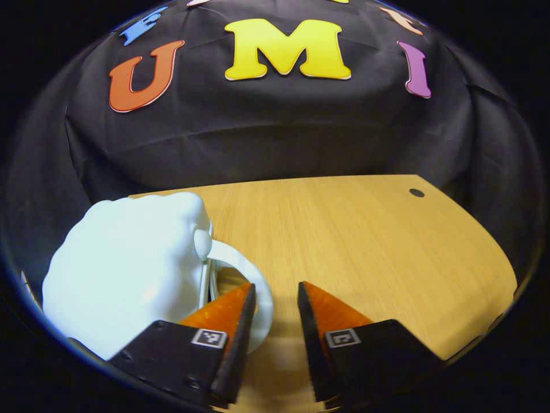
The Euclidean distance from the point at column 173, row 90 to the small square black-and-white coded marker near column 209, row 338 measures 62.5 centimetres.
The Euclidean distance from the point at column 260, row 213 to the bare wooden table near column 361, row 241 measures 21.1 centimetres.
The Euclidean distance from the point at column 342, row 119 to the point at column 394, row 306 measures 53.3 centimetres.
